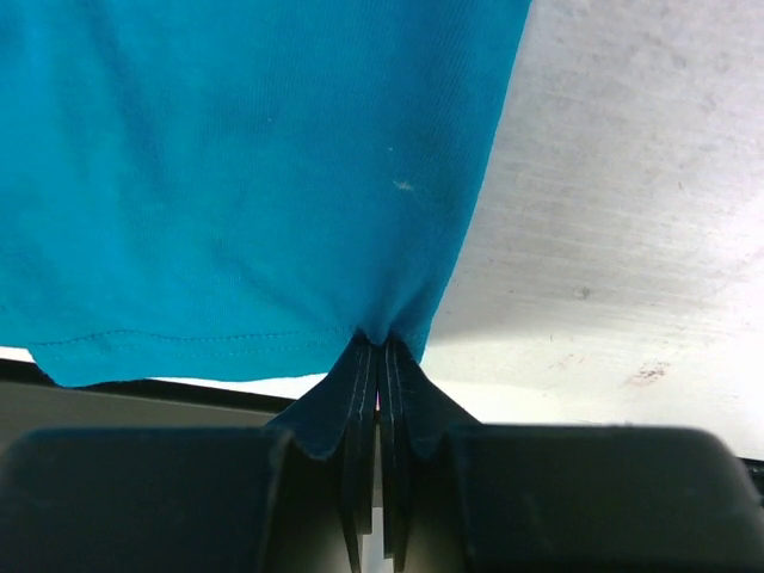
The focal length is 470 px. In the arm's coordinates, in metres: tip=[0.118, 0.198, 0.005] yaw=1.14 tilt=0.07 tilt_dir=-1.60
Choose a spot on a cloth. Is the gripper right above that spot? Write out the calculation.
Cloth: pixel (240, 179)
Spot straight below the gripper: (370, 339)
Offset right in the picture ≈ -0.029 m
Offset up in the picture ≈ 0.061 m
Picture right, in the arm's axes = (cos(yaw), sin(yaw)) = (cos(1.14), sin(1.14)) = (0.418, 0.909)
Picture up, in the arm's axes = (-sin(yaw), cos(yaw)) = (-0.909, 0.418)
Move = offset right × picture right + offset up × picture up = -0.029 × (0.418, 0.909) + 0.061 × (-0.909, 0.418) = (-0.068, -0.001) m
New position = tip + move = (0.118, 0.198) + (-0.068, -0.001) = (0.050, 0.197) m
Distance to move = √((-0.068)² + (-0.001)²) = 0.068 m
Lined up (within 0.02 m)? 0.068 ≥ 0.02, so no
